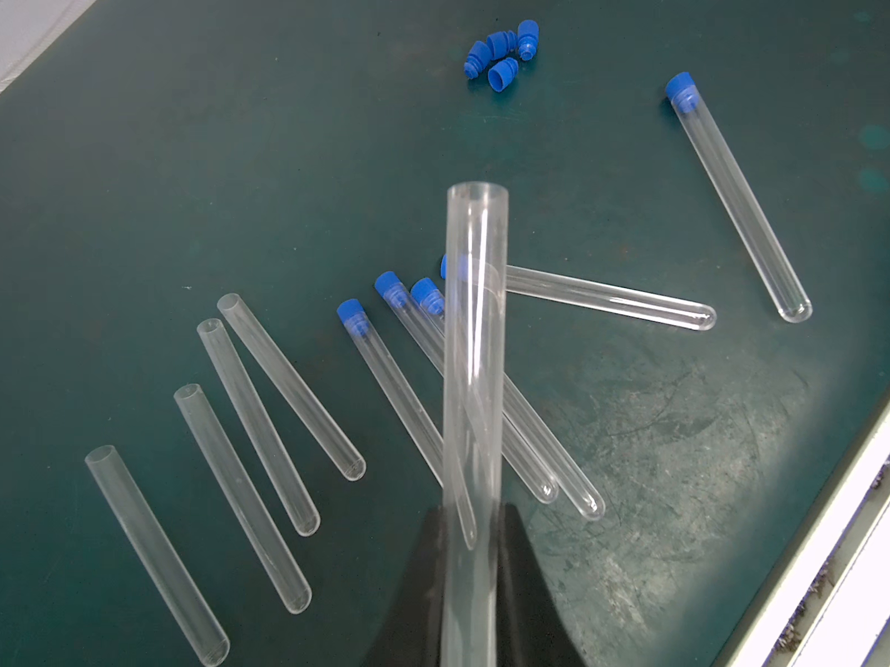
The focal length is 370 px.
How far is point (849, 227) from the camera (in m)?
0.209
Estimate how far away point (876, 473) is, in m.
0.180
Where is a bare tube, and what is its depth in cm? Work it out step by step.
Position in the image: (231, 371)
Edges: (205, 320), (313, 533)
Apparent span = √((313 − 205)² + (533 − 320)²) = 239 px
True span ≈ 15.3 cm
Distance from the camera = focal length × true span ÷ apparent span = 370 × 15.3 ÷ 239 = 23.7 cm
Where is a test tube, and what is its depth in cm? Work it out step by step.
Position in the image: (717, 158)
Edges: (673, 77), (801, 320)
Apparent span = √((801 − 673)² + (320 − 77)²) = 275 px
True span ≈ 15.9 cm
Distance from the camera = focal length × true span ÷ apparent span = 370 × 15.9 ÷ 275 = 21.4 cm
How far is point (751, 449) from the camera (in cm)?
19.1
